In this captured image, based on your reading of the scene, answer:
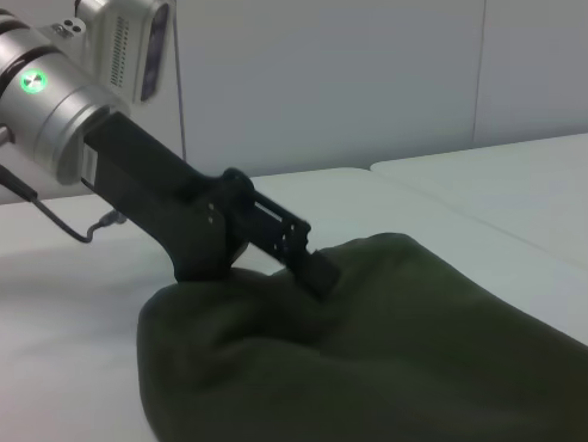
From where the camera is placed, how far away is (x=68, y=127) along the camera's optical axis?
0.41 metres

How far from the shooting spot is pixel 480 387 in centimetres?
38.0

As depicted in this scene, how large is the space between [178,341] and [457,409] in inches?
6.08

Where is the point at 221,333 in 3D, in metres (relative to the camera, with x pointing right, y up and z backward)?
(-0.041, -0.064, -0.407)

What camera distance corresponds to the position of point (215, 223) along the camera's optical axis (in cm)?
41.1

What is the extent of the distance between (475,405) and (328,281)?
0.11m

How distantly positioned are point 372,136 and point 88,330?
0.51 meters

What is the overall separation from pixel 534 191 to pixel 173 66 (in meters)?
0.40

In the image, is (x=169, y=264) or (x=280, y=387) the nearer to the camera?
(x=280, y=387)

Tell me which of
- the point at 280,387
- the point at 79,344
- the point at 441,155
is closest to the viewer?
the point at 280,387

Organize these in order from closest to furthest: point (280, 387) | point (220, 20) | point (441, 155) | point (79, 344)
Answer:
point (280, 387), point (79, 344), point (220, 20), point (441, 155)

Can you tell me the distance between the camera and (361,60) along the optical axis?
0.84 meters

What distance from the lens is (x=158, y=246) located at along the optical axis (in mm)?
607

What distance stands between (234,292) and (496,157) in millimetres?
554

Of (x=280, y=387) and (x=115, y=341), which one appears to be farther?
(x=115, y=341)

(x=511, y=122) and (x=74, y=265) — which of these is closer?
(x=74, y=265)

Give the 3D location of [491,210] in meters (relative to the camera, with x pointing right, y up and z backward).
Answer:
(0.191, 0.010, -0.689)

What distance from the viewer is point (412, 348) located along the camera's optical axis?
41.6cm

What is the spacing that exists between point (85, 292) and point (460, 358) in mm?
271

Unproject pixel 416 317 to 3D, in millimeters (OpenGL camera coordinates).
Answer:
(76, -59, -442)

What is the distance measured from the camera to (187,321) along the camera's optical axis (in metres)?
0.41

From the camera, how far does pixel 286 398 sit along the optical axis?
14.41 inches

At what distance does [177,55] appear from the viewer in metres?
0.75
